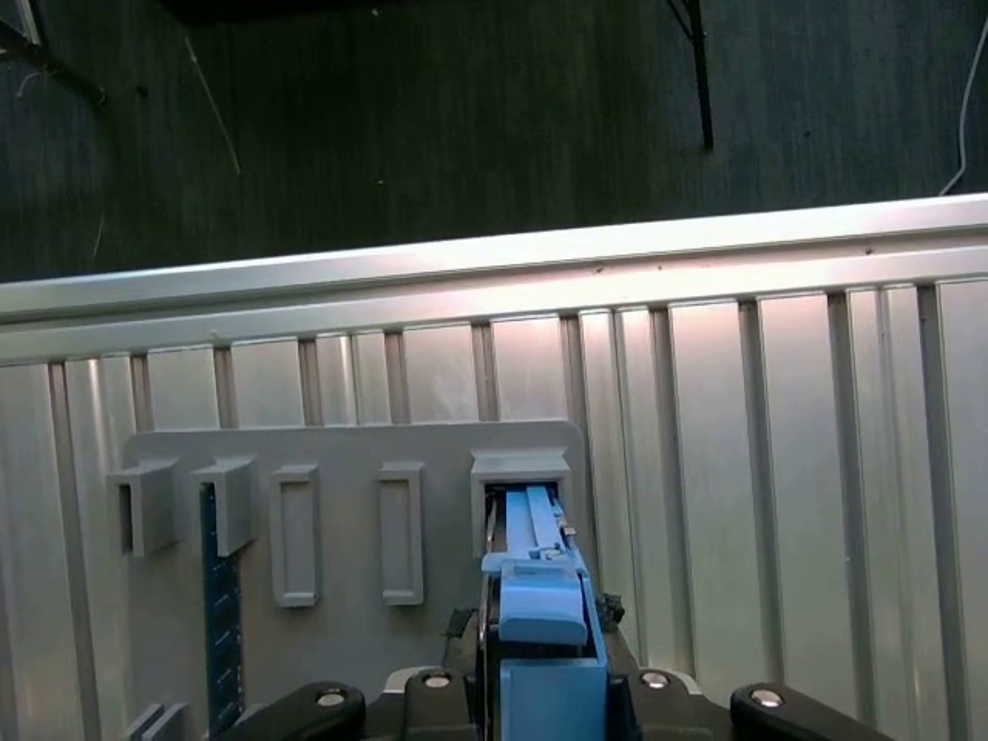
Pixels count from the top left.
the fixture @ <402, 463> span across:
1.8cm
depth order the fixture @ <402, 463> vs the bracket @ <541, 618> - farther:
The fixture
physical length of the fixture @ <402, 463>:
6.1cm
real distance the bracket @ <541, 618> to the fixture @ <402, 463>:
16.0cm
